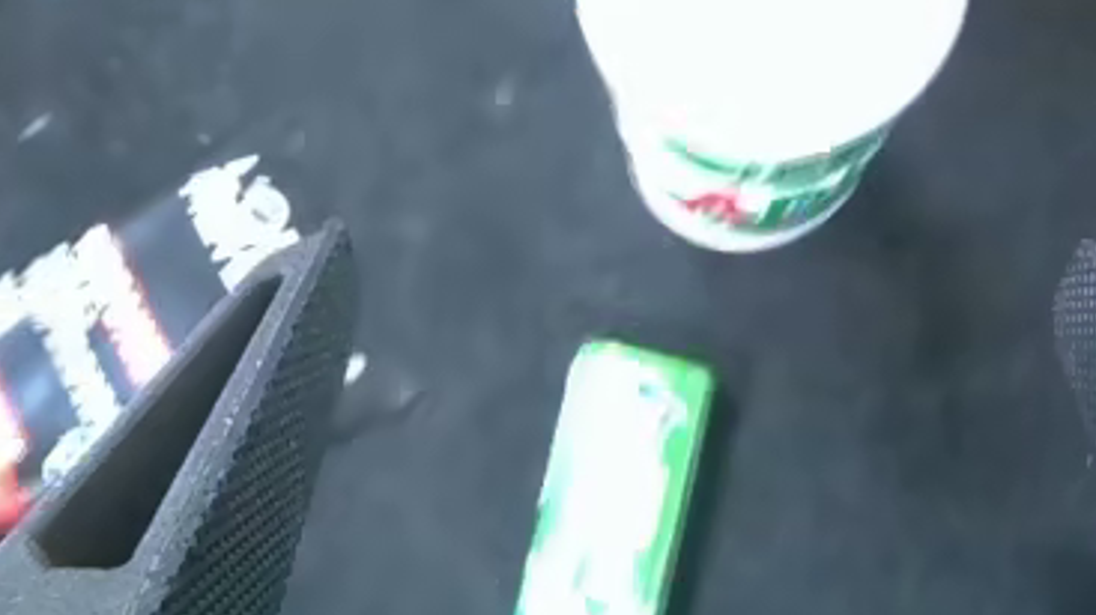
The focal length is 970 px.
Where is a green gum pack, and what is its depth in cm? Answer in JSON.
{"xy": [604, 547], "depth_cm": 20.4}
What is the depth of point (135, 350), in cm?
21.0
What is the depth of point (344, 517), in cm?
22.9
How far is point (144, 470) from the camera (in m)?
0.10
